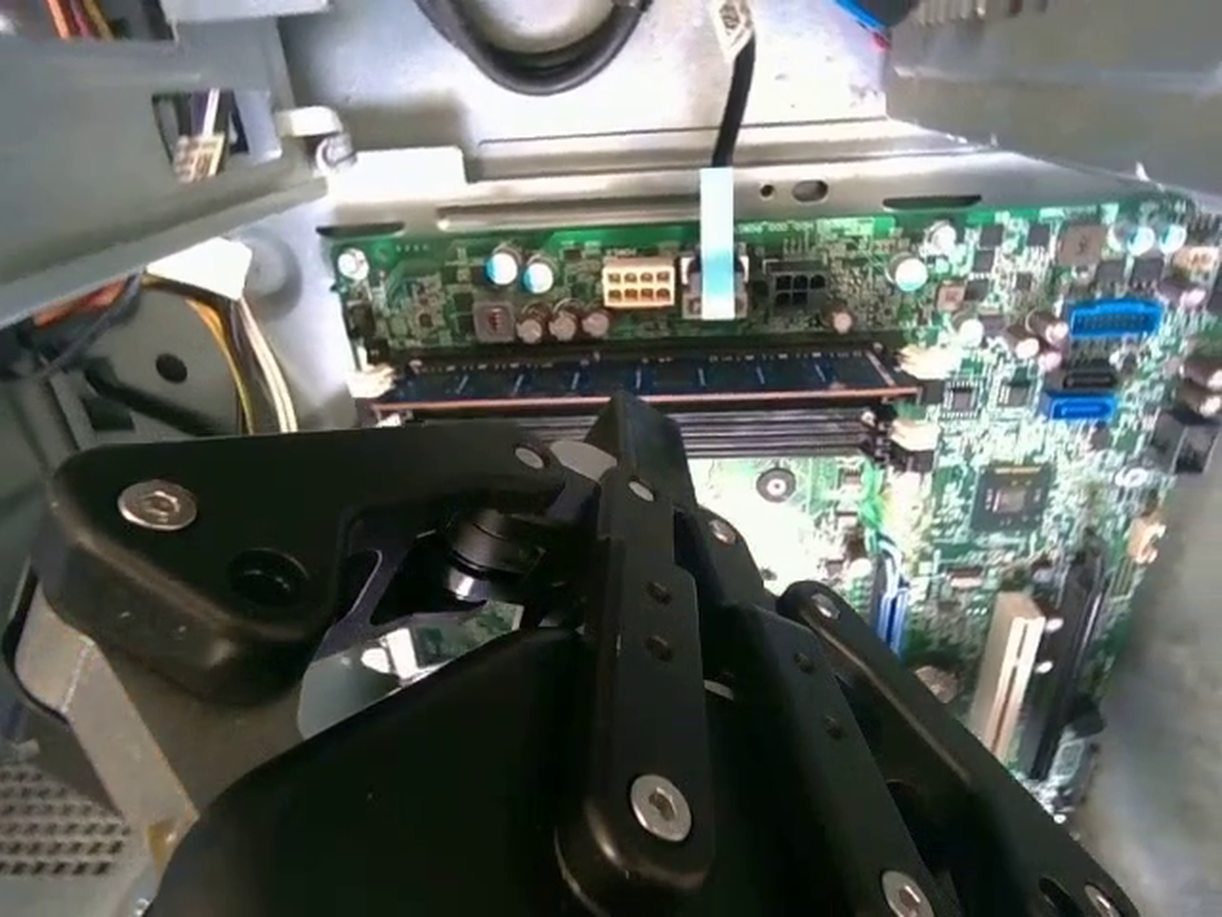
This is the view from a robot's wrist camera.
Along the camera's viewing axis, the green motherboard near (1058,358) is 196 mm out.
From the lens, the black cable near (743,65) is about 178 mm away.
